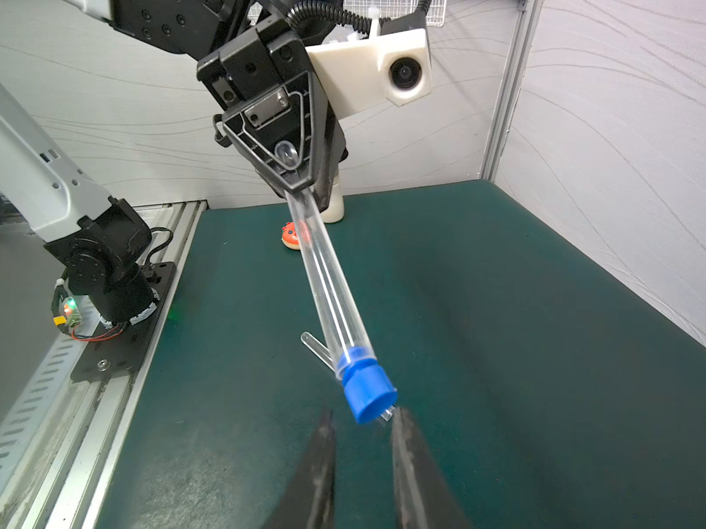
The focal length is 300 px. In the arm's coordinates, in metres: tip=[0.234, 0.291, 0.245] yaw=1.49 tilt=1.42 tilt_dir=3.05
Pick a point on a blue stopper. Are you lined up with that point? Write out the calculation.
Blue stopper: at (369, 394)
Where the gripper would land if it went straight down: (362, 427)
Error right in the picture: about 0.002 m
Error up in the picture: about 0.005 m
Picture right, in the arm's axes = (cos(yaw), sin(yaw)) = (cos(1.49), sin(1.49)) = (0.081, 0.997)
Picture up, in the arm's axes = (-sin(yaw), cos(yaw)) = (-0.997, 0.081)
Move = error right * picture right + error up * picture up = 0.002 * (0.081, 0.997) + 0.005 * (-0.997, 0.081) = (-0.005, 0.002) m
New position = tip + move = (0.234, 0.291) + (-0.005, 0.002) = (0.229, 0.293) m
Length of the move = sqrt((-0.005)^2 + 0.002^2) = 0.005 m
Lined up (within 0.02 m)? 0.005 < 0.02, so yes
